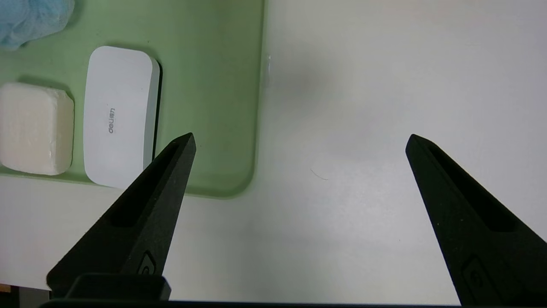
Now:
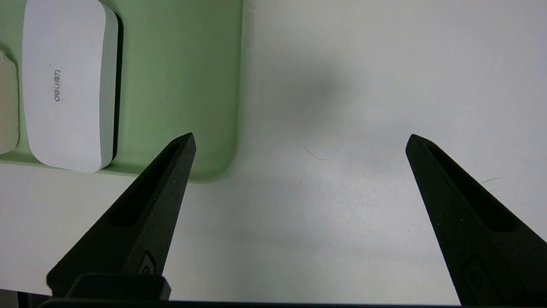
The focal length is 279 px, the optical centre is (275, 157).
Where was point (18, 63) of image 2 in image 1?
[77, 100]
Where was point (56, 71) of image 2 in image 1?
[112, 109]
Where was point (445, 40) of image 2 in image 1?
[424, 83]
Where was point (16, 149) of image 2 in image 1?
[69, 169]
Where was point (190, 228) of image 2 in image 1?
[213, 237]
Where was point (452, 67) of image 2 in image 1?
[431, 104]
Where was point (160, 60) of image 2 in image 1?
[191, 98]
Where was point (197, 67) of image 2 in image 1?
[222, 103]
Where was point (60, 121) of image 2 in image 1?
[111, 148]
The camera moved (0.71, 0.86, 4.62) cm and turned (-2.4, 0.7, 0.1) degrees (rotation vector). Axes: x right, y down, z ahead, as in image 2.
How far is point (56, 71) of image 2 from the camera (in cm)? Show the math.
In image 1: (112, 109)
Lens distortion: small
With the camera's turn undone = (112, 109) rotated by (2.4, -0.7, -0.1) degrees = (106, 97)
Shift in x = 106 − 56 = 50 px
Pixels from centre = 106 − 275 = -169 px
Depth = (focal length × move right − pixels from centre × move ahead) / shift = (279 × 0.71 − (-169) × 4.62) / 50 = (198.09 − (-780.78)) / 50 = 978.87 / 50 = 19.6 cm
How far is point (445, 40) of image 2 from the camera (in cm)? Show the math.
In image 1: (424, 83)
Lens distortion: small
With the camera's turn undone = (424, 83) rotated by (2.4, -0.7, -0.1) degrees = (421, 71)
Shift in y = 71 − 40 = 31 px
Pixels from centre = 71 − 157 = -86 px
Depth = (focal length × move down − pixels from centre × move ahead) / shift = (279 × 0.86 − (-86) × 4.62) / 31 = (239.94 − (-397.32)) / 31 = 637.26 / 31 = 20.6 cm
